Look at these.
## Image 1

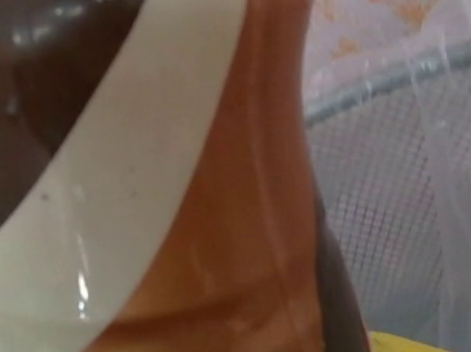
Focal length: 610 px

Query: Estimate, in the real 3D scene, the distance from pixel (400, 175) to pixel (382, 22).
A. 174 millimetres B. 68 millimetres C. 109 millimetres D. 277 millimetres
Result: A
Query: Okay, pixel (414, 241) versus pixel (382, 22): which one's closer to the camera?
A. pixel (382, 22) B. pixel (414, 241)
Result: B
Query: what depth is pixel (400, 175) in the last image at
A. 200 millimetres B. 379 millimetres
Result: A
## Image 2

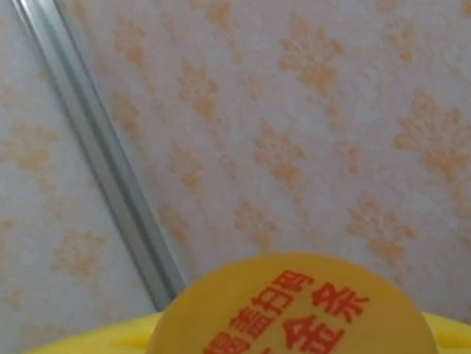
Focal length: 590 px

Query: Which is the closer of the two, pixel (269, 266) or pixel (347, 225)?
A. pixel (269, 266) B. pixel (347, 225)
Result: A
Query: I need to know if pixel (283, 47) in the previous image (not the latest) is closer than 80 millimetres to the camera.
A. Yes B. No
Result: A
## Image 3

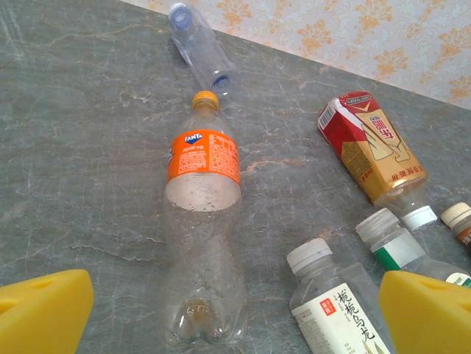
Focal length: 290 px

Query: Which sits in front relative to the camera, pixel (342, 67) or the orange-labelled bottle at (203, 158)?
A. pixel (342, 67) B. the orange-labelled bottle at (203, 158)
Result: B
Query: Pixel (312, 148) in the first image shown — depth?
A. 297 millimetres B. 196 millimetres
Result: B
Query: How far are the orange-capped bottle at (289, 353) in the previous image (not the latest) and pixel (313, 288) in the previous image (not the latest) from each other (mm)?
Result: 9 millimetres
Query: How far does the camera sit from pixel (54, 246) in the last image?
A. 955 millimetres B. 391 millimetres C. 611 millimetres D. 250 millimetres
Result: D
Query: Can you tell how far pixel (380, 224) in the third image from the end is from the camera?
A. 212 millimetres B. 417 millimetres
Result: A
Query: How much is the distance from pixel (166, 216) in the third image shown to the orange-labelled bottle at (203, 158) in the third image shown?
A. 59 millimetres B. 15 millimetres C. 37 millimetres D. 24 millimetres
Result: A
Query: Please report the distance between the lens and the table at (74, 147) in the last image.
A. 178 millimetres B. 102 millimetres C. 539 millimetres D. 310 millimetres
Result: D
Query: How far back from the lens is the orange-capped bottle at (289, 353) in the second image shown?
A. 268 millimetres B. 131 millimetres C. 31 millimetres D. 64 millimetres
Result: D
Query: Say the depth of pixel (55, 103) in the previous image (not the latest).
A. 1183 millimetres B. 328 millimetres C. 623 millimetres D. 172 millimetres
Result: C
